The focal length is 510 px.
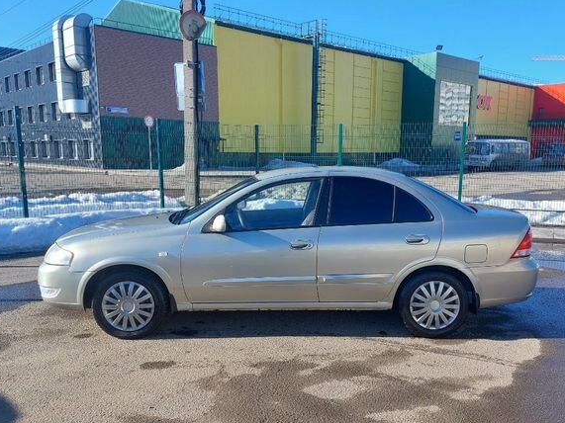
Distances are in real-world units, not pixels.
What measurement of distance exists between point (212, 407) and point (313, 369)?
0.96m

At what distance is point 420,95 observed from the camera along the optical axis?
46.0 m

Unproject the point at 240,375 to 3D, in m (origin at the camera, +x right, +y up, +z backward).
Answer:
(-0.33, -1.30, -3.99)

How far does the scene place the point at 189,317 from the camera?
533 centimetres

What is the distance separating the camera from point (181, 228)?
4703 mm

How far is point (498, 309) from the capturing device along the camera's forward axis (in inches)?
220

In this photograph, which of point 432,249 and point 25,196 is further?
point 25,196

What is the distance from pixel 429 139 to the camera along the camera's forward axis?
43860 mm

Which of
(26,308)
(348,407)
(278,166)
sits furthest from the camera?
(278,166)

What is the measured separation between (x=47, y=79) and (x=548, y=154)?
3580 centimetres

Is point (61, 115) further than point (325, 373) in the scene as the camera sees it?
Yes

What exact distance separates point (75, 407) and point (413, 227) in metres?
3.13

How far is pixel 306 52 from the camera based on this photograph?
39.8 meters

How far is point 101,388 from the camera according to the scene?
376 cm

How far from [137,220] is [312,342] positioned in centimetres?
217

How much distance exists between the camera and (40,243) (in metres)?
9.01

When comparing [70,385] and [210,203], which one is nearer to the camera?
[70,385]

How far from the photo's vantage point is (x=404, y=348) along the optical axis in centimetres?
451

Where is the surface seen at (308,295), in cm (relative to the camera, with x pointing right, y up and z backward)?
(24, -78, -470)

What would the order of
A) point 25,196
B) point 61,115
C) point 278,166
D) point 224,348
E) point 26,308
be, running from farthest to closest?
point 61,115, point 278,166, point 25,196, point 26,308, point 224,348

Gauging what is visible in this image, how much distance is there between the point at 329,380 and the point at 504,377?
139 centimetres

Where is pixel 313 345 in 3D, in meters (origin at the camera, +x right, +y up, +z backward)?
(0.28, -1.23, -4.58)

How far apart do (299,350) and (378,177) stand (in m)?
1.78
